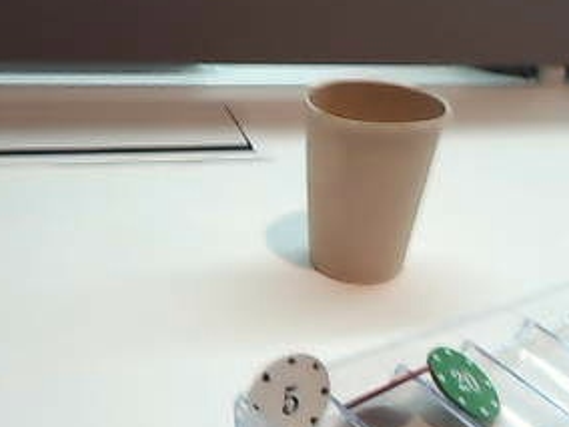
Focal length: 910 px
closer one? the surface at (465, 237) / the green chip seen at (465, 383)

green chip seen at (465, 383)

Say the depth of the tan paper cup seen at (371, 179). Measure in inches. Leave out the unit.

17.3

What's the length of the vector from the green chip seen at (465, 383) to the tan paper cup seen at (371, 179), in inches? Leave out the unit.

4.6

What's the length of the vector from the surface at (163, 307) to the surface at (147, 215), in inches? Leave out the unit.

3.9

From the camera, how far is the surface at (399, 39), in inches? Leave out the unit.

29.8

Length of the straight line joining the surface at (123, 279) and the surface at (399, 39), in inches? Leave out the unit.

15.3

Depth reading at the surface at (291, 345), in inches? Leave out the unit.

16.4

